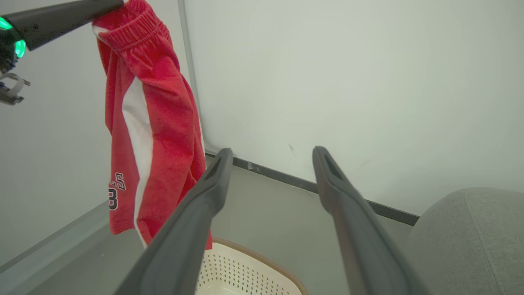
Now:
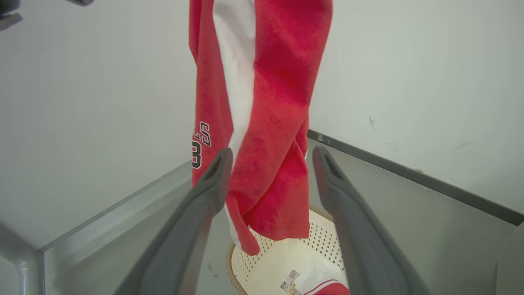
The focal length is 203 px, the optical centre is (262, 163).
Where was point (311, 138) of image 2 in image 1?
[242, 167]
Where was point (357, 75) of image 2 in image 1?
[272, 107]
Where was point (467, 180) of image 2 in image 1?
[373, 193]
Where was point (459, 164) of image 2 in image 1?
[364, 180]
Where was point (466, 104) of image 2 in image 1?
[359, 129]
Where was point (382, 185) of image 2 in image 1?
[308, 206]
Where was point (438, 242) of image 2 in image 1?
hidden
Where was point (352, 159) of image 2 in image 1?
[280, 183]
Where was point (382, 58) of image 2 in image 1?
[290, 93]
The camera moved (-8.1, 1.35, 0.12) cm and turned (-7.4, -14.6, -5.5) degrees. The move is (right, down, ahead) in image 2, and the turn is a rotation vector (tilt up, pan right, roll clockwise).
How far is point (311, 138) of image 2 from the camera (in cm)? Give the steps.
Match in image 1: (242, 167)
Lens distortion: small
With the camera's turn undone = (242, 167) rotated by (7.4, 14.6, 5.5) degrees = (295, 141)
Parallax in x = 295 - 311 = -16 px
Pixels from centre = 295 - 262 = 33 px
Depth = (focal length * move right - pixels from centre * move ahead) / parallax = (203 * (-8.1) - 33 * 0.12) / (-16) = (-1644.3 - 3.96) / (-16) = -1648.26 / (-16) = 103.0 cm
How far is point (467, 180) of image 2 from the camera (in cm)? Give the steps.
Match in image 1: (373, 193)
Lens distortion: too large to triangulate
Depth by eye ~ 62.3 cm
